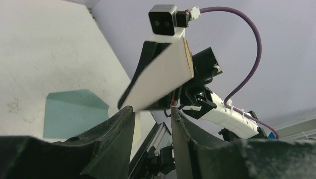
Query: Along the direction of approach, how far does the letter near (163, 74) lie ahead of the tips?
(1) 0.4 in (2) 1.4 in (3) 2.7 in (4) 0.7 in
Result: (3)
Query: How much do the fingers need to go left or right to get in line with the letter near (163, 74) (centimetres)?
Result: 1.3 cm to the right
